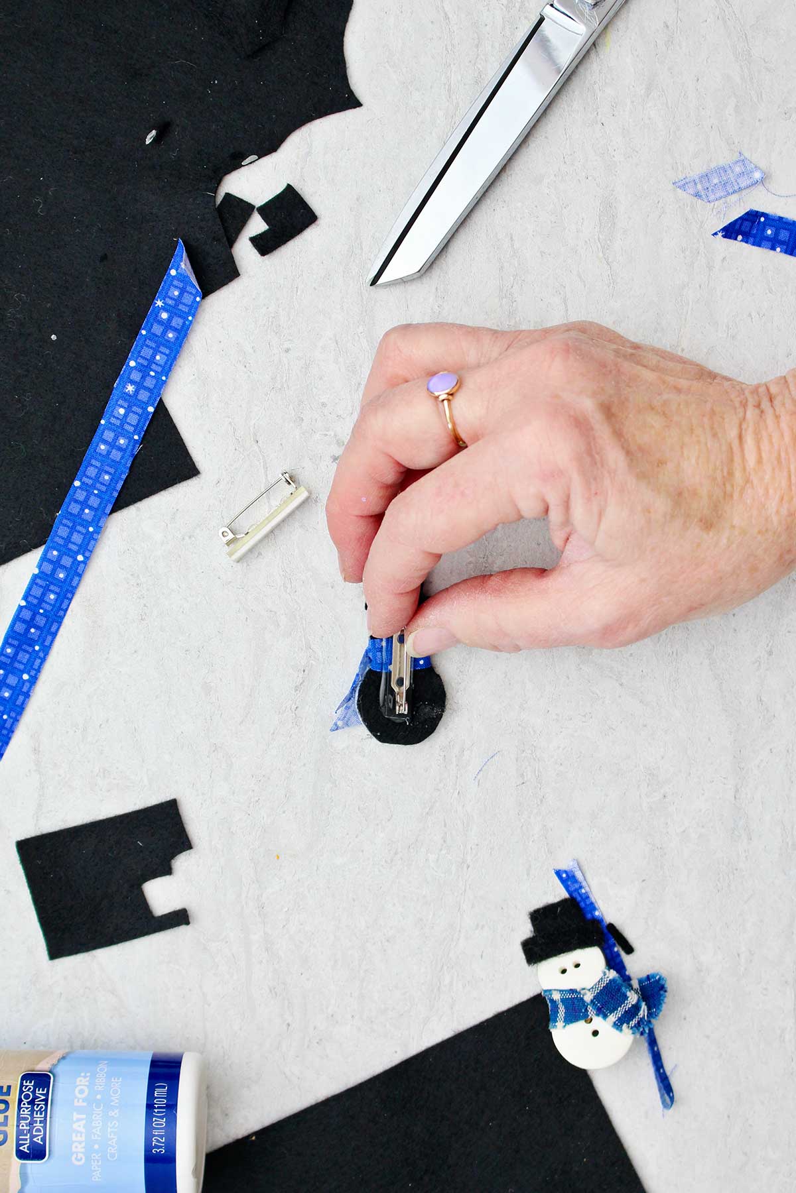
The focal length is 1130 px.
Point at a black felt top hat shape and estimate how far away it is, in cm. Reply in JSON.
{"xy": [560, 932], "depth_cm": 28.7}
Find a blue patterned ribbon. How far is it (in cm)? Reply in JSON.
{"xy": [615, 964], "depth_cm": 28.9}
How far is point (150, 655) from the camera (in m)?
0.291
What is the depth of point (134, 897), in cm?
28.8
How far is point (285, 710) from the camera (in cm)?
29.1
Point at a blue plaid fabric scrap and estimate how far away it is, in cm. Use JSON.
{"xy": [722, 180], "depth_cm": 29.5}
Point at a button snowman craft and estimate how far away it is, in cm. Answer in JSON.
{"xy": [592, 984], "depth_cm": 28.3}
